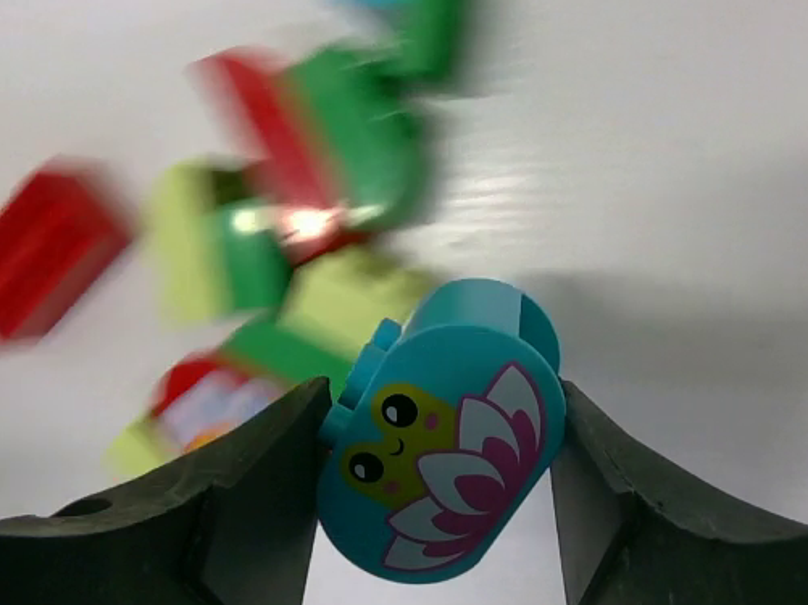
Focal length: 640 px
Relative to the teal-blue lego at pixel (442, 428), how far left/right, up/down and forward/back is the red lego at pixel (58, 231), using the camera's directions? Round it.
Left by 13 cm, up by 5 cm, forward by 9 cm
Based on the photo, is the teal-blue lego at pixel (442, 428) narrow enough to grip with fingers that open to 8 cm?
Yes
